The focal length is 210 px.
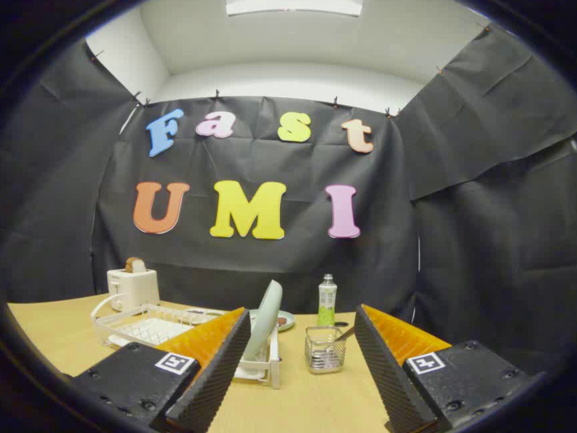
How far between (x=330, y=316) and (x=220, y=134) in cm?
117.4

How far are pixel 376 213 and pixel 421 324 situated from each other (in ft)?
2.420

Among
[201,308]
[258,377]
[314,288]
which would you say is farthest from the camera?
[314,288]

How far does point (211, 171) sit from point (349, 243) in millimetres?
828

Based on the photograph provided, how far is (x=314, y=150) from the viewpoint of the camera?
3.760ft

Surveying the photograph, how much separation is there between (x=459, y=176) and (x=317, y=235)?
2.480 feet

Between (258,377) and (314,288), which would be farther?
(314,288)

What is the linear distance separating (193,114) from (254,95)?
46.7 cm

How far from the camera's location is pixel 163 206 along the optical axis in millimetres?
991

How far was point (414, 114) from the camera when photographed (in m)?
1.006

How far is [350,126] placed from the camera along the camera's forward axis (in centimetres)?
119.9

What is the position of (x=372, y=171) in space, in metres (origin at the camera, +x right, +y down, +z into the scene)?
(0.454, -0.284, 1.085)

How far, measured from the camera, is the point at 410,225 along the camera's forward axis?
1015mm

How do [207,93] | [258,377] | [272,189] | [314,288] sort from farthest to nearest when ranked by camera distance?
[207,93], [272,189], [314,288], [258,377]

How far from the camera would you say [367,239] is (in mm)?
1012

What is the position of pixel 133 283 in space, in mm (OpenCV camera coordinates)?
(-527, 247, 541)

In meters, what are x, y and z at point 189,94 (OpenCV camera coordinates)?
(-0.841, -1.166, 1.342)

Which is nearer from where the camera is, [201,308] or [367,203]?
[201,308]

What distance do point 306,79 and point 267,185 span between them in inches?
47.49

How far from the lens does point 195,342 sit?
8.6 cm

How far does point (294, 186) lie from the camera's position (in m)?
1.077

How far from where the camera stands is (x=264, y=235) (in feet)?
3.286

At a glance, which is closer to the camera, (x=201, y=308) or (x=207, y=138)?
(x=201, y=308)
